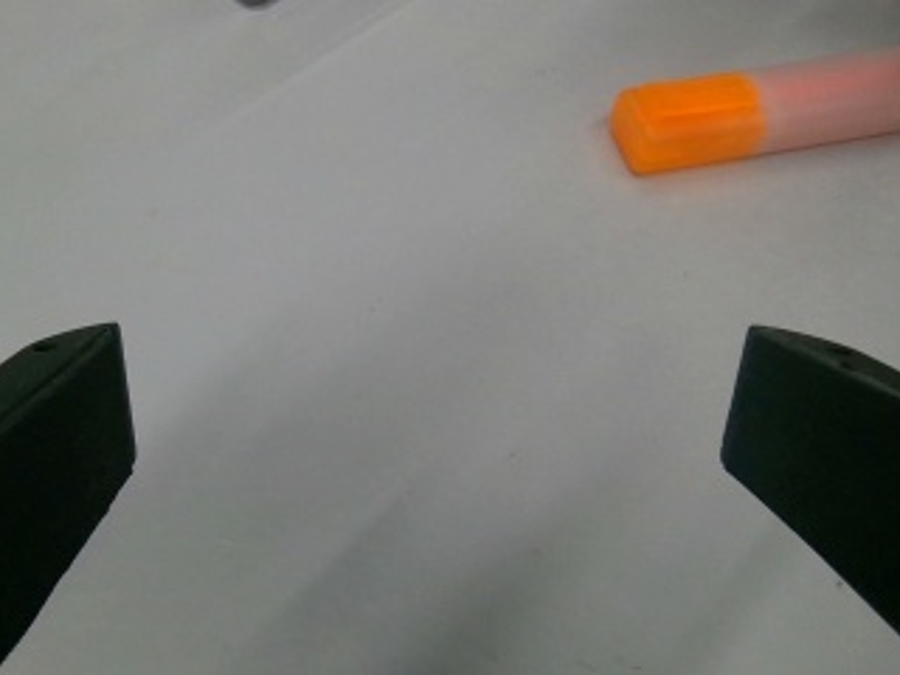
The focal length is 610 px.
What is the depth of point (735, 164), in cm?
18.5
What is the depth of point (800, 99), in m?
0.178
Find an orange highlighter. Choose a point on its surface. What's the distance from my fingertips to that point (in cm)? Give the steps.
Where the fingertips would meet: pixel (438, 372), depth: about 11.2 cm
Orange highlighter: pixel (732, 116), depth: about 17.6 cm
Ahead = object depth - fingertip depth = 17.6 - 11.2 = 6.4 cm
Right of the fingertips: about 9.2 cm
Down from the fingertips: about -7.1 cm
Distance = sqrt(ahead^2 + right^2 + down^2) = sqrt(6.4^2 + 9.2^2 + (-7.1)^2) = 13.3 cm
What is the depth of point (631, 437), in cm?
14.5
